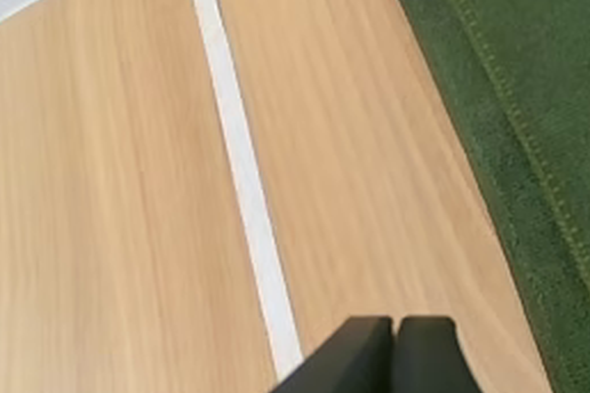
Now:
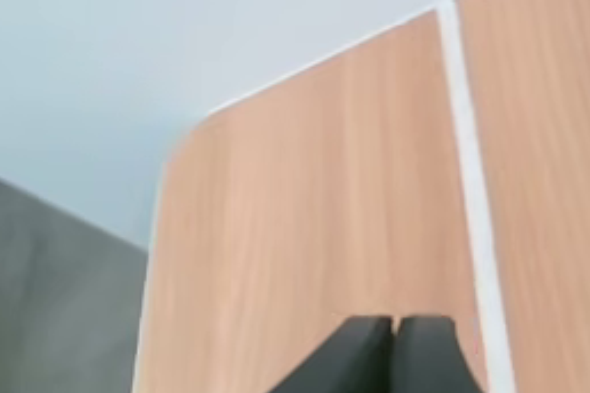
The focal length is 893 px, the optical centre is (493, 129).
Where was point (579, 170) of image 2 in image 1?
[354, 119]
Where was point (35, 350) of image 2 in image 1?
out of view
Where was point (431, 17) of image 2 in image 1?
out of view
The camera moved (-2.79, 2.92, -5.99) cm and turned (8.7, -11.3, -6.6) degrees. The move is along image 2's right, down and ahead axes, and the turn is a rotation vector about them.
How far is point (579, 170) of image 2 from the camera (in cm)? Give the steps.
In image 1: (354, 119)
Lens distortion: small
Corrected for the turn = (354, 119) rotated by (-8.7, 11.3, 6.6) degrees = (525, 249)
Parallax in y = 249 − 170 = 79 px
Pixels from centre = 249 − 129 = 120 px
Depth = (focal length × move down − pixels from centre × move ahead) ÷ parallax = (893 × 2.92 − 120 × (-5.99)) ÷ 79 = (2607.56 − (-718.8)) ÷ 79 = 3326.36 ÷ 79 = 42.1 cm
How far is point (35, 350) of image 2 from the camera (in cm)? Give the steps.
In image 1: out of view, so can't triangulate
Depth by eye ≈ 163.1 cm
